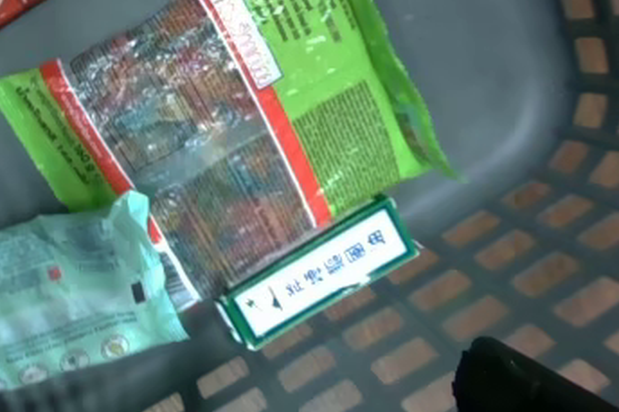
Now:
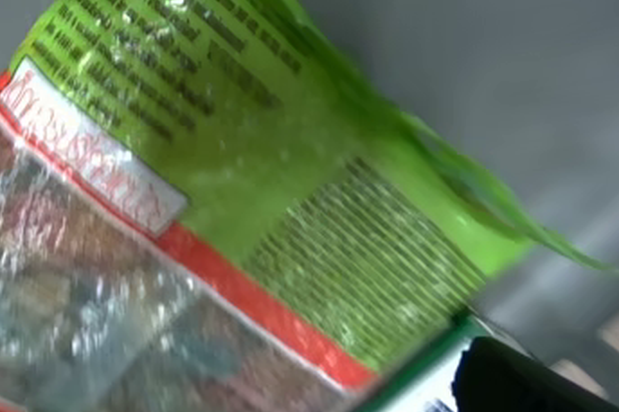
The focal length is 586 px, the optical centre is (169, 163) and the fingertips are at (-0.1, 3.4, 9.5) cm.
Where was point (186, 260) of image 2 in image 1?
[266, 110]
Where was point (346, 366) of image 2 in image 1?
[321, 205]
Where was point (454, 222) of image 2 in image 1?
[395, 137]
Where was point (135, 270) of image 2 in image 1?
[238, 108]
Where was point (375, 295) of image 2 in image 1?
[348, 166]
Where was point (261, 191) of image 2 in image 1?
[316, 84]
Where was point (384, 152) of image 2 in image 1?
[374, 86]
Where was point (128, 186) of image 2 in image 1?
[257, 57]
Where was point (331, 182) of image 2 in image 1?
[350, 92]
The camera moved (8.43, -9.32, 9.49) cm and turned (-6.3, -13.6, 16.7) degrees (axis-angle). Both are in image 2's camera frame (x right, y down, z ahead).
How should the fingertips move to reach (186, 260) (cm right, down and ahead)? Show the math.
In image 1: (266, 110)
Lens distortion: small
With the camera's turn undone = (266, 110) rotated by (6.3, 13.6, -16.7) degrees = (388, -11)
Disparity in y = -11 - 260 = -271 px
Pixels from centre = -11 - 163 = -174 px
Depth = (focal length · move down - pixels from centre · move ahead) / disparity = (586 · (-9.32) - (-174) · 9.49) / (-271) = (-5461.52 - (-1651.26)) / (-271) = -3810.26 / (-271) = 14.1 cm
Right of the camera = (x - centre x) · depth / focal length = (186 - 169) · 14.1 / 586 = 0.4 cm
Down from the camera = (y - centre y) · depth / focal length = (260 - 163) · 14.1 / 586 = 2.3 cm
From the fingertips = (right, down, depth) - fingertips = (0.4, 2.3, 14.1) - (-0.1, 3.4, 9.5) = (0.5, -1.1, 4.6) cm
Between the fingers? no
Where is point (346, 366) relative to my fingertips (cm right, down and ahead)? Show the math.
In image 1: (321, 205)
Lens distortion: small
With the camera's turn undone = (321, 205) rotated by (6.3, 13.6, -16.7) degrees = (478, 70)
Disparity in y = 70 - 366 = -296 px
Pixels from centre = 70 - 163 = -93 px
Depth = (focal length · move down - pixels from centre · move ahead) / disparity = (586 · (-9.32) - (-93) · 9.49) / (-296) = (-5461.52 - (-882.57)) / (-296) = -4578.95 / (-296) = 15.5 cm
Right of the camera = (x - centre x) · depth / focal length = (346 - 169) · 15.5 / 586 = 4.7 cm
Down from the camera = (y - centre y) · depth / focal length = (366 - 163) · 15.5 / 586 = 5.4 cm
From the fingertips = (right, down, depth) - fingertips = (4.7, 5.4, 15.5) - (-0.1, 3.4, 9.5) = (4.8, 2.0, 6.0) cm
Between the fingers? no
